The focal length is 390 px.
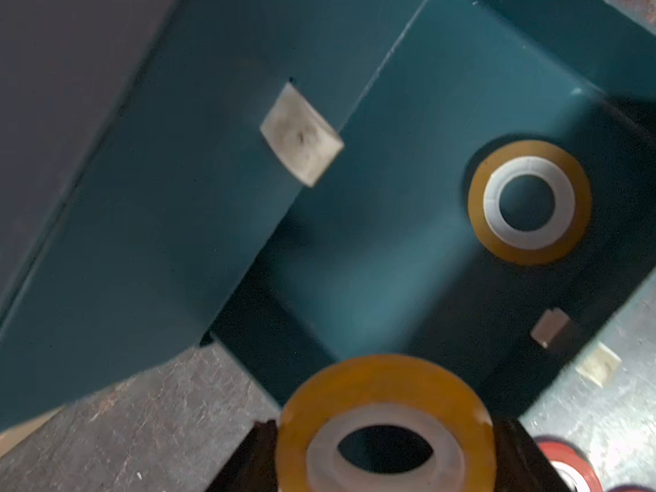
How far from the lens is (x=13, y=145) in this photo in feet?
0.28

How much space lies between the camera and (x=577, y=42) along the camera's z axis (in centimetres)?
14.0

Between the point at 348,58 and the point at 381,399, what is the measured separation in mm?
84

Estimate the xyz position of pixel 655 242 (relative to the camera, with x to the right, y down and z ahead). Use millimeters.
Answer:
(112, -1, 119)

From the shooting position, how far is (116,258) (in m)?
0.09

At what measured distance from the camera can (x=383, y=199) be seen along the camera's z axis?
19.9cm

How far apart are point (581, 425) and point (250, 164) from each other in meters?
0.26

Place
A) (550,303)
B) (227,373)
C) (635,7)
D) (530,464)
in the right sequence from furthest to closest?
1. (227,373)
2. (635,7)
3. (550,303)
4. (530,464)

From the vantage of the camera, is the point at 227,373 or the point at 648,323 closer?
the point at 648,323

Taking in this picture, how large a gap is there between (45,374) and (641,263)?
17.0cm

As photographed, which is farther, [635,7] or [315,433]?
[635,7]

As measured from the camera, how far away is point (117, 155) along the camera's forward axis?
0.08 m

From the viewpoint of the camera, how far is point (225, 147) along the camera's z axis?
0.316 feet

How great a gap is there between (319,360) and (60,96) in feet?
0.51

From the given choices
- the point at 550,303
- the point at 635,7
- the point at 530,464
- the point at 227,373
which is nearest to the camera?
the point at 530,464

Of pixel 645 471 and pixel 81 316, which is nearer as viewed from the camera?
pixel 81 316

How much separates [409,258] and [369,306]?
0.03m

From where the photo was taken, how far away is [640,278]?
11.1cm

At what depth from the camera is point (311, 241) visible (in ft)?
0.70

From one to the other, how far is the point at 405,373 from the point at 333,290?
12.5cm

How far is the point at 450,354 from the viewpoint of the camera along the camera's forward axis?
19.3 centimetres

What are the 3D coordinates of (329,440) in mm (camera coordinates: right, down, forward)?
(1, 42, 95)

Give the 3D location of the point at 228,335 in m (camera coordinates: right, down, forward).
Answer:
(-0.040, 0.034, 0.174)
